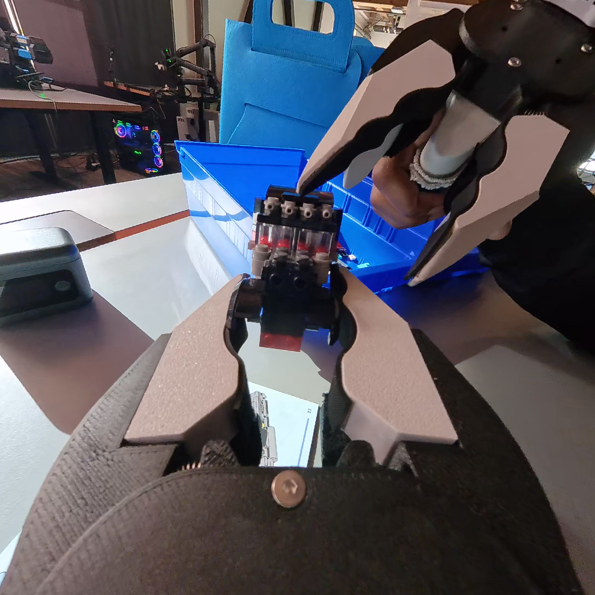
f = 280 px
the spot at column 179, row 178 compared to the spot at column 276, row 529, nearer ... spot at column 276, row 529
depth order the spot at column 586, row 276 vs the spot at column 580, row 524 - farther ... spot at column 586, row 276
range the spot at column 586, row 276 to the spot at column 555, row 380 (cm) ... 11
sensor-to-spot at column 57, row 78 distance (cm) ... 276
